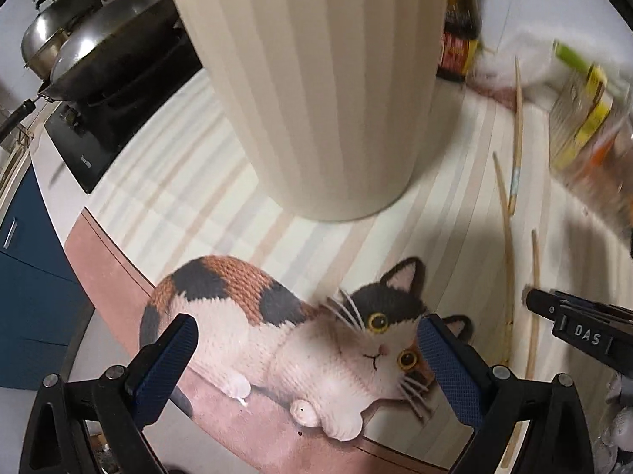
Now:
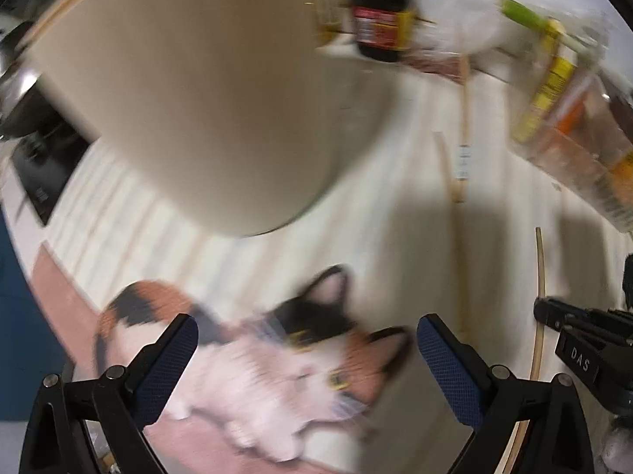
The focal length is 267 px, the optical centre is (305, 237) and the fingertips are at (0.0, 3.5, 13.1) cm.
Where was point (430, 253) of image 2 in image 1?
[486, 254]
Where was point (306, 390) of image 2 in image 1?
[376, 370]
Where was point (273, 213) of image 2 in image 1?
[359, 205]
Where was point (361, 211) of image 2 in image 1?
[433, 212]
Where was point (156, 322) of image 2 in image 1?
[224, 298]
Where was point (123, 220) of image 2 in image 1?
[190, 194]
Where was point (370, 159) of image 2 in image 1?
[440, 168]
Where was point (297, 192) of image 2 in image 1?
[384, 190]
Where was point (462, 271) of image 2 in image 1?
[510, 272]
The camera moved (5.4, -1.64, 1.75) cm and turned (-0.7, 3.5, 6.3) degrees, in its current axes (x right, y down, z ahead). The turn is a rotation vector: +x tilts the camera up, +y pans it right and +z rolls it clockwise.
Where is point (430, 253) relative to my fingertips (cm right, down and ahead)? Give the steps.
Match in image 1: (486, 254)
Lens distortion: too large to triangulate
Depth ≈ 19.1 cm
Right of the camera ≈ 9.7 cm
Down from the camera ≈ 1.2 cm
Offset = (right, down, depth) - fingertips = (9.7, 1.2, 19.1) - (0.0, 3.5, 13.1) = (9.7, -2.3, 6.0) cm
Is that point where the fingertips would close? no
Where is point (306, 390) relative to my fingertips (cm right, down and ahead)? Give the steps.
Match in image 1: (376, 370)
Lens distortion: too large to triangulate
Depth ≈ 17.0 cm
Right of the camera ≈ 0.0 cm
Down from the camera ≈ 11.0 cm
Offset = (right, down, depth) - fingertips = (0.0, 11.0, 17.0) - (0.0, 3.5, 13.1) = (0.0, 7.5, 3.9) cm
Is that point where the fingertips would close? no
